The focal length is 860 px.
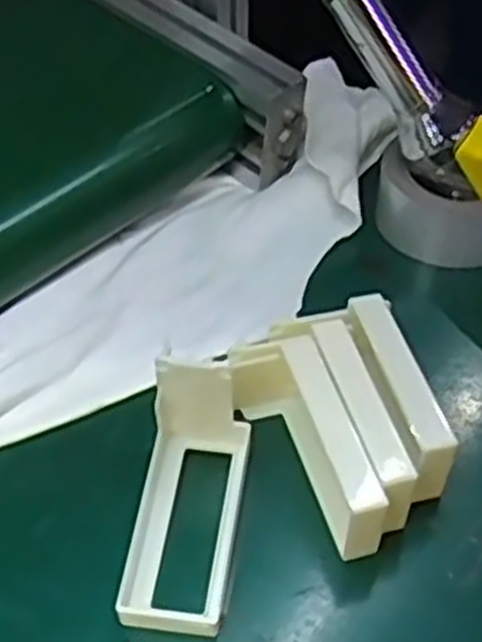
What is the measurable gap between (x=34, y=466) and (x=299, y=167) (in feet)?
0.963

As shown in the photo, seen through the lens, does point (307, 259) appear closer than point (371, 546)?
No

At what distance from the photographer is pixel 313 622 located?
0.419 m

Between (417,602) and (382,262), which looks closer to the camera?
(417,602)

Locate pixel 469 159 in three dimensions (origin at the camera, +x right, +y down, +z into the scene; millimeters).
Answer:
(152, -104, 587)

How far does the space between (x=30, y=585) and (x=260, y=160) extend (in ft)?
1.150

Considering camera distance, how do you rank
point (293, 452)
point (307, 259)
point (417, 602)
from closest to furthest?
1. point (417, 602)
2. point (293, 452)
3. point (307, 259)

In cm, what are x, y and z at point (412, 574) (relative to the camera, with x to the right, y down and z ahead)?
(9.1, 13.5, 43.9)

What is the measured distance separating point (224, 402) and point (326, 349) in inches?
2.69

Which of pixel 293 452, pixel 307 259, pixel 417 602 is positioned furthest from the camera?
pixel 307 259

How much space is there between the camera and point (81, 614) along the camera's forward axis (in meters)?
0.427

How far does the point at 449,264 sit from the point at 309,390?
0.200 m

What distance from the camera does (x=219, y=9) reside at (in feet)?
2.217

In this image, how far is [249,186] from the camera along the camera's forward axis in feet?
2.183

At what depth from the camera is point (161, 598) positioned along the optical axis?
0.425m

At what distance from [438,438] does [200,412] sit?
130 millimetres

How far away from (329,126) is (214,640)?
39.3 cm

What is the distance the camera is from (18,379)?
0.513 meters

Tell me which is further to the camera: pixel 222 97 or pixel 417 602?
pixel 222 97

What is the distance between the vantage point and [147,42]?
2.159ft

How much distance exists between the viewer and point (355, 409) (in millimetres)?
458

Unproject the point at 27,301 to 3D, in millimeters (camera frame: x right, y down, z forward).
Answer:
(-134, -10, 550)

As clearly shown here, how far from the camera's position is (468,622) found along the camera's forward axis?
41.8 cm
